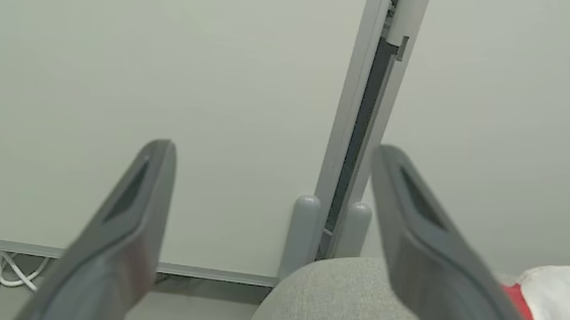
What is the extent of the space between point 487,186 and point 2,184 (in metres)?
0.732

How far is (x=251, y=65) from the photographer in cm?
66.0

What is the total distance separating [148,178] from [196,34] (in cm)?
57.6

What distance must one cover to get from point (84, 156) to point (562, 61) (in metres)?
0.686

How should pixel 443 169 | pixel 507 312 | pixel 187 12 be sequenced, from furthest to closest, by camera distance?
pixel 443 169
pixel 187 12
pixel 507 312

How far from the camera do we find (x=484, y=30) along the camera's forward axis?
65.2 centimetres

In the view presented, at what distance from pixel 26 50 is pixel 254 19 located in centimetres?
30.1

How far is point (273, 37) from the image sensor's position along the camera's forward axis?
645 mm

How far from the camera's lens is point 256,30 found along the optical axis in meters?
0.638

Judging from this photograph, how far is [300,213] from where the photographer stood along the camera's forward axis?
0.771 metres

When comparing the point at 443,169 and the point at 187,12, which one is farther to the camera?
the point at 443,169

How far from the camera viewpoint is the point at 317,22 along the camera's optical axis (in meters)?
0.638

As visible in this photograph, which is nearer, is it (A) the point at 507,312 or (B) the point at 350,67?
(A) the point at 507,312

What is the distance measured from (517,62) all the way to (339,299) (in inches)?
17.80

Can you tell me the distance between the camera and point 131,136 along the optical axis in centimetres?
69.7

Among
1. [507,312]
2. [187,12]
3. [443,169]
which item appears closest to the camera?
[507,312]

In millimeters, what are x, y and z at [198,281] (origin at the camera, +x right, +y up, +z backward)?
(-158, -217, -903)

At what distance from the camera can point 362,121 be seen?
0.716 m

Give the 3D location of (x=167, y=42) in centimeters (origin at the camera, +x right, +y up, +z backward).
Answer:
(-15.4, 15.5, -63.8)

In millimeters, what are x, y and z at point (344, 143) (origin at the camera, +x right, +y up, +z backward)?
(85, 26, -725)

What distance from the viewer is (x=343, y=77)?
2.215 ft

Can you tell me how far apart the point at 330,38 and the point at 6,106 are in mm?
452

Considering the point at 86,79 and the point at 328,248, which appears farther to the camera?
the point at 328,248
